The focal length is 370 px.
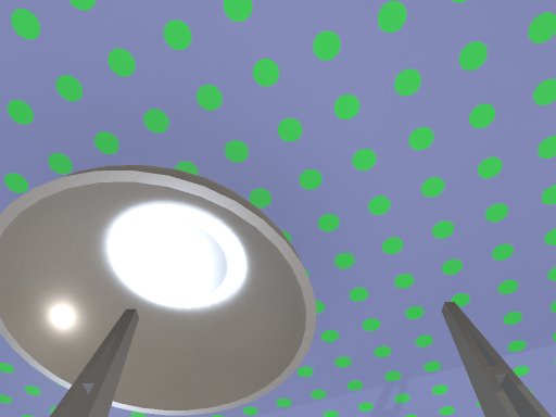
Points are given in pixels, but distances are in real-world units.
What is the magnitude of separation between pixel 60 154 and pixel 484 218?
0.467ft

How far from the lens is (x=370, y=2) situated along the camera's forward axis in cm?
9.7

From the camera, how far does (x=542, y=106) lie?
0.360 ft

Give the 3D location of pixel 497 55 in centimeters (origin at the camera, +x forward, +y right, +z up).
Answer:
(10.3, 6.0, 4.2)

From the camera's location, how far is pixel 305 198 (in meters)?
0.126

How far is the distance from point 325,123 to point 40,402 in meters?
0.193

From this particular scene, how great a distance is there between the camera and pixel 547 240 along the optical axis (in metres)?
0.133

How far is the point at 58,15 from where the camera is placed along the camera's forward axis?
0.325 ft

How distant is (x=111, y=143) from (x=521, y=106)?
0.407 ft

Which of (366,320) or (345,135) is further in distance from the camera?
(366,320)

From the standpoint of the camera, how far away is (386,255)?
0.138 metres

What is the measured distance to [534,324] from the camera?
0.155 meters

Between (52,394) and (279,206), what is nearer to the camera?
(279,206)

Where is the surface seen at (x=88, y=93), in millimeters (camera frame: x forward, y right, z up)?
(109, -55, 33)

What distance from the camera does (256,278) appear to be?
0.444ft

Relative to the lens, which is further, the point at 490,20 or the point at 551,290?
the point at 551,290

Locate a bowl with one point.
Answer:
(162, 267)

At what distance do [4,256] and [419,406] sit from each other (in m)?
0.186
